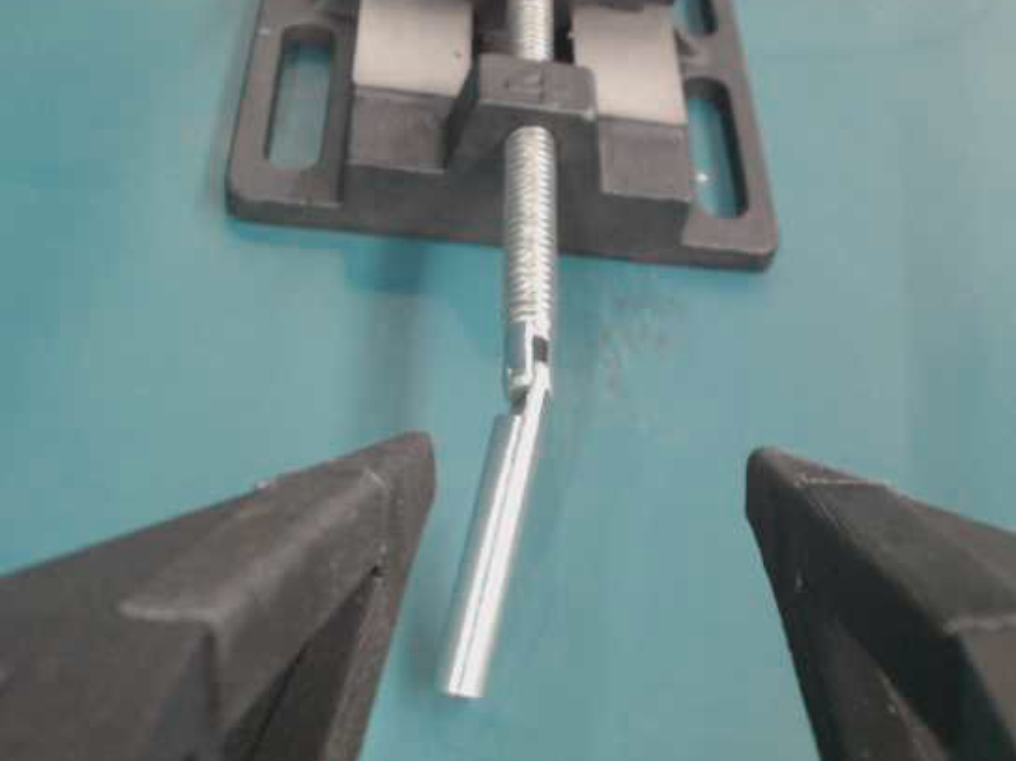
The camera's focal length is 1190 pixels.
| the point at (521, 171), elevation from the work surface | 0.045 metres |
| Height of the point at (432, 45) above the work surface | 0.029 metres |
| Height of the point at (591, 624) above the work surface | 0.000 metres |
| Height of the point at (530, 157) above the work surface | 0.046 metres |
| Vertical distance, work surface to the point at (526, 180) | 0.046 metres |
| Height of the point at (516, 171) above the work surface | 0.044 metres |
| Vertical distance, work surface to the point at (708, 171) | 0.000 metres |
